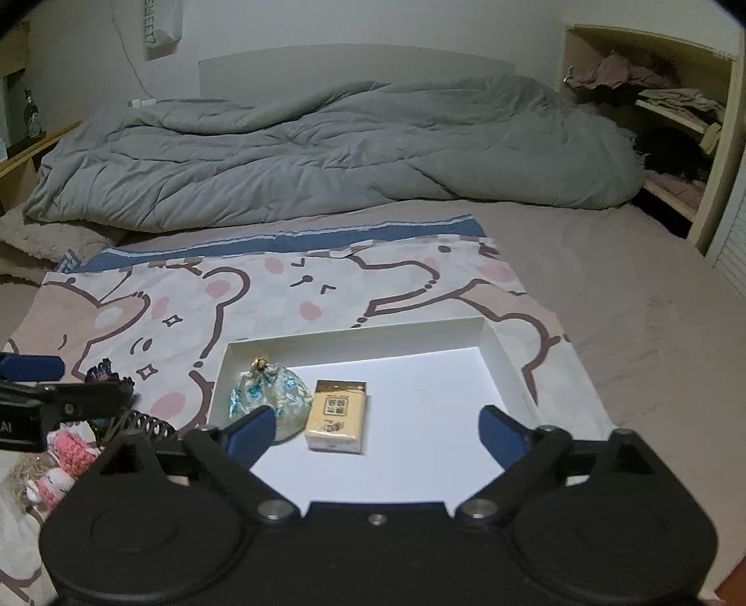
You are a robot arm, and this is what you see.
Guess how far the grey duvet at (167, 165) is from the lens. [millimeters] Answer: About 692 mm
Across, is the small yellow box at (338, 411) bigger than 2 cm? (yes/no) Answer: Yes
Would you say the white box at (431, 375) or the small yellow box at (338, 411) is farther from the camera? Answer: The white box
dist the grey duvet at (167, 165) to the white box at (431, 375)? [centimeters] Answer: About 81.3 cm
